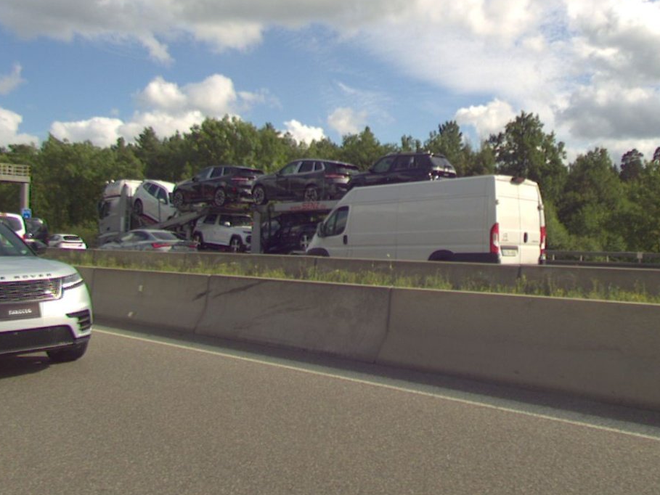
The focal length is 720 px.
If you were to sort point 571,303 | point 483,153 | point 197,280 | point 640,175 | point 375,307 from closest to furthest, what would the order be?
point 571,303, point 375,307, point 197,280, point 640,175, point 483,153

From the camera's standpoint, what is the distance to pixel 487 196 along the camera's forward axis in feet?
48.0

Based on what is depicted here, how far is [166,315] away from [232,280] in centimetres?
154

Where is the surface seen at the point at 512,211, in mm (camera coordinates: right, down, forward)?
(3815, -727, 14775)

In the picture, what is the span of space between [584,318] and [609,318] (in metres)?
0.24

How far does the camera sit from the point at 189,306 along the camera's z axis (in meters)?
10.7

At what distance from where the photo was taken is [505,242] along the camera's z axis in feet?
47.8

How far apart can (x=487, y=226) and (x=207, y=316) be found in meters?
6.64

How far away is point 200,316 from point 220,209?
1806cm

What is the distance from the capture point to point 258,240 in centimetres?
2612

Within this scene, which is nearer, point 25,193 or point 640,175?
point 640,175

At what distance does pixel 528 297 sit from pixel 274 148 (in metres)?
60.9

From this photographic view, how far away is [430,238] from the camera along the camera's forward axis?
15.6 m

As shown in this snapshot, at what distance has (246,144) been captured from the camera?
64546 millimetres

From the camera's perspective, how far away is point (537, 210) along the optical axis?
50.9 ft

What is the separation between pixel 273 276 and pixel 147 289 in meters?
2.67

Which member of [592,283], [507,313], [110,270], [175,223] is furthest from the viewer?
[175,223]

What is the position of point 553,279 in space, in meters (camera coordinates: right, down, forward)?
(2.47, 0.35, 7.80)

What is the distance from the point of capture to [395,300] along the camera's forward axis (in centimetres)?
780

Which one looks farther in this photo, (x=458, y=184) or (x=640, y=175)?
(x=640, y=175)

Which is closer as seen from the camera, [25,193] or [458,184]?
[458,184]

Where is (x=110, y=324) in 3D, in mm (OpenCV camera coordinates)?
(-3414, 1163, 11850)

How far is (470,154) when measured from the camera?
144ft
